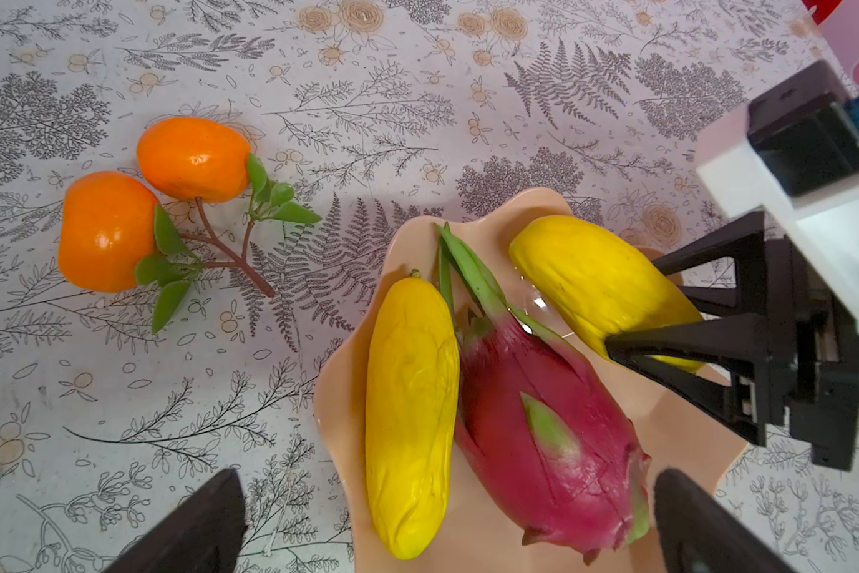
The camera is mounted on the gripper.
Q1. Would you say the yellow fruit at pixel (413, 372) is wider than 30 millimetres? True or false?
A1. true

Q2. How far do you reckon the yellow fruit at pixel (413, 372) is from the magenta dragon fruit at pixel (542, 432)? Reply in plain English.
A2. The direct distance between the yellow fruit at pixel (413, 372) and the magenta dragon fruit at pixel (542, 432) works out to 67 millimetres.

Q3. For this image, determine the depth of the magenta dragon fruit at pixel (542, 432). Reply in plain English.
A3. The camera is separated from the magenta dragon fruit at pixel (542, 432) by 199 millimetres.

